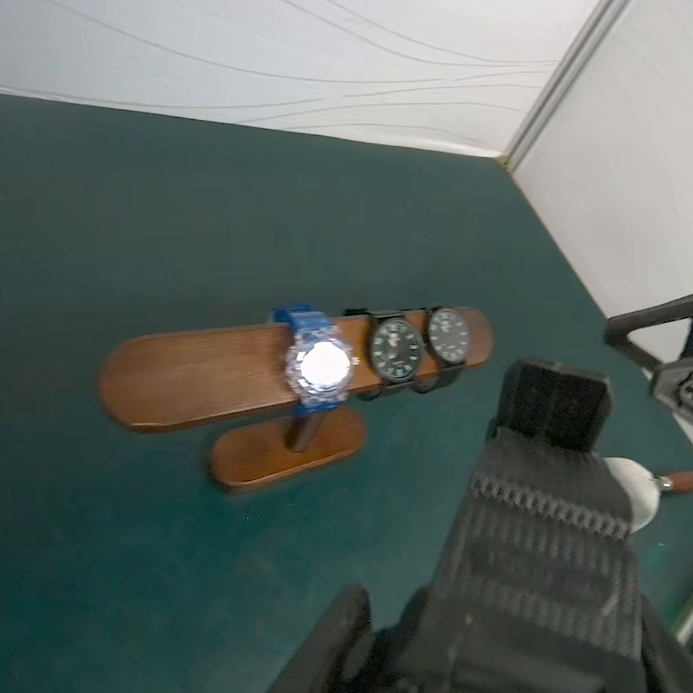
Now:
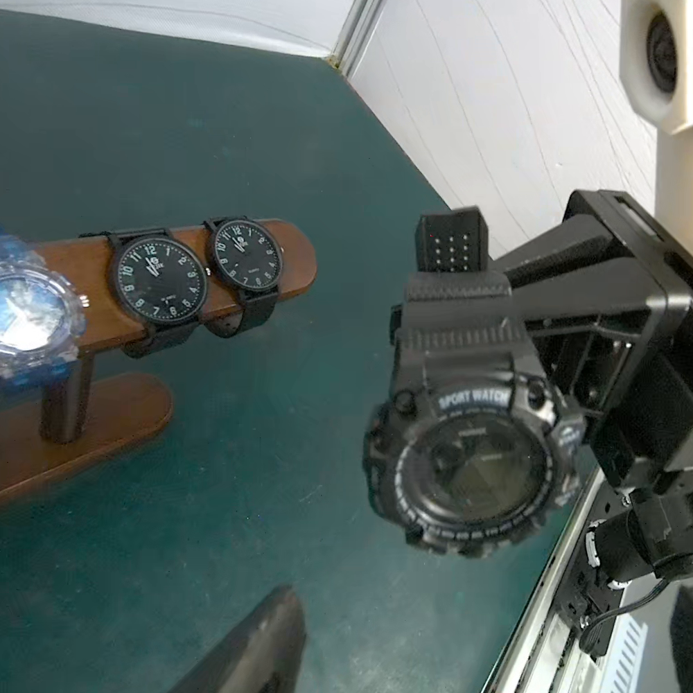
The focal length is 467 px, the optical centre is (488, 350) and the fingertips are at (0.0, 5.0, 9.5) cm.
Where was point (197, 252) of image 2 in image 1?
[419, 330]
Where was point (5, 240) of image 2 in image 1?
[319, 316]
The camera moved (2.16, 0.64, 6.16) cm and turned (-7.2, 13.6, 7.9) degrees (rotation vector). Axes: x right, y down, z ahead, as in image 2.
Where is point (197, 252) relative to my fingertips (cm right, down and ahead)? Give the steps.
Same point in image 1: (419, 330)
Lens distortion: small
Without the rotation = (419, 330) rotated by (7.2, -13.6, -7.9) degrees = (291, 286)
Parallax in x = 291 - 197 = 94 px
Pixels from centre = 291 - 488 = -197 px
Depth = (focal length * move right - pixels from centre * move ahead) / parallax = (467 * 2.16 - (-197) * 6.16) / 94 = (1008.72 - (-1213.52)) / 94 = 2222.24 / 94 = 23.6 cm
Right of the camera ≈ -14.7 cm
Down from the camera ≈ -4.6 cm
From the fingertips = (right, down, depth) - fingertips = (-14.7, -4.6, 23.6) - (0.0, 5.0, 9.5) = (-14.7, -9.6, 14.1) cm
Between the fingers? no
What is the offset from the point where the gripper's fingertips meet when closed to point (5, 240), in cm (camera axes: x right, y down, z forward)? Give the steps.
Same point in image 1: (319, 316)
Lens distortion: small
Without the rotation = (319, 316) rotated by (7.2, -13.6, -7.9) degrees = (167, 283)
Parallax in x = 167 - 5 = 162 px
Pixels from centre = 167 - 488 = -321 px
Depth = (focal length * move right - pixels from centre * move ahead) / parallax = (467 * 2.16 - (-321) * 6.16) / 162 = (1008.72 - (-1977.36)) / 162 = 2986.08 / 162 = 18.4 cm
Right of the camera ≈ -19.2 cm
Down from the camera ≈ -4.1 cm
From the fingertips = (right, down, depth) - fingertips = (-19.2, -4.1, 18.4) - (0.0, 5.0, 9.5) = (-19.2, -9.1, 8.9) cm
Between the fingers? no
